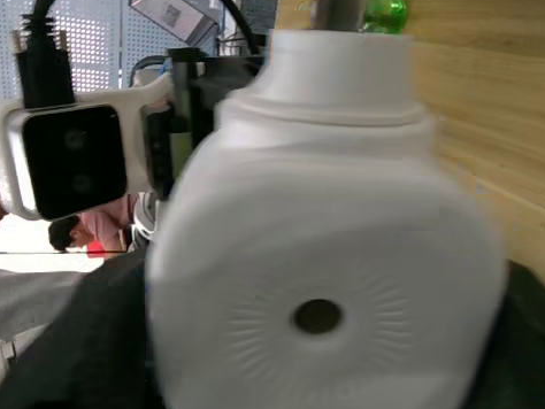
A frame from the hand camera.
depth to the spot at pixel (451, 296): 7.3 centimeters
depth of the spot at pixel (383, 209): 6.7 centimeters
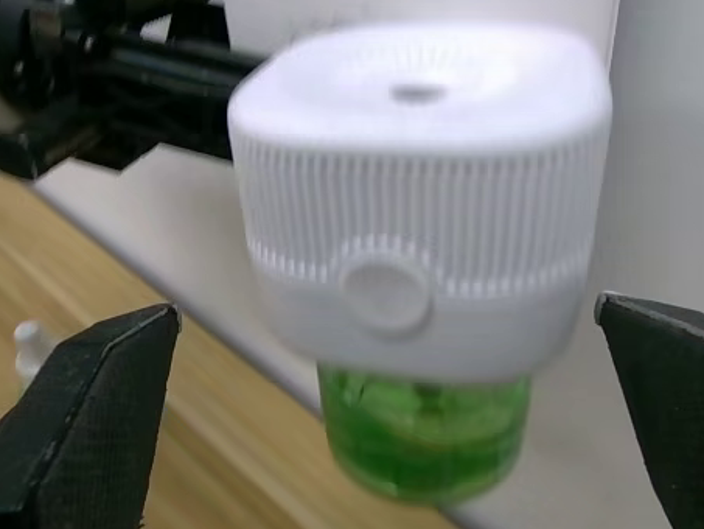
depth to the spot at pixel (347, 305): 8.9 centimeters
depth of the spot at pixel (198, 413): 37.2 centimeters
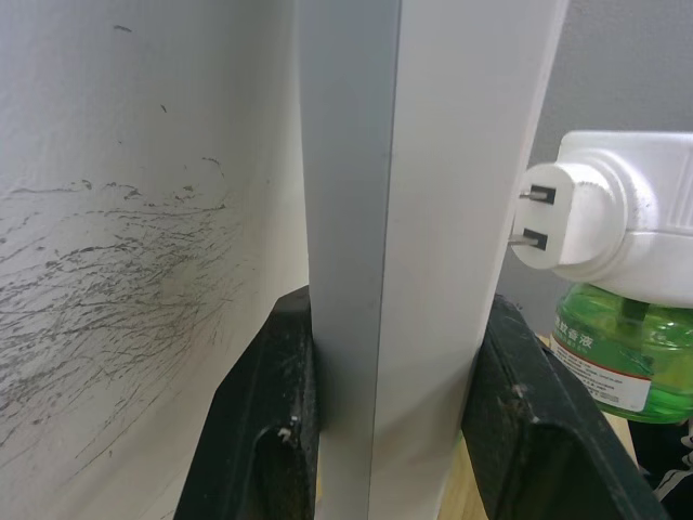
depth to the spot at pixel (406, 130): 5.4 centimeters
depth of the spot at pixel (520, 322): 7.3 centimeters
